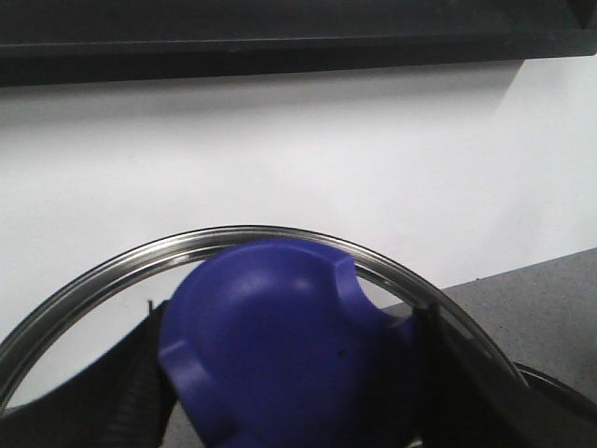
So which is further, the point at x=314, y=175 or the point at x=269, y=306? the point at x=314, y=175
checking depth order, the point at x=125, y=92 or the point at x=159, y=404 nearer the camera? the point at x=159, y=404
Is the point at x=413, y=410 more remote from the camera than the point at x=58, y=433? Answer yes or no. yes
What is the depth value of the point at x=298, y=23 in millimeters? 273 millimetres
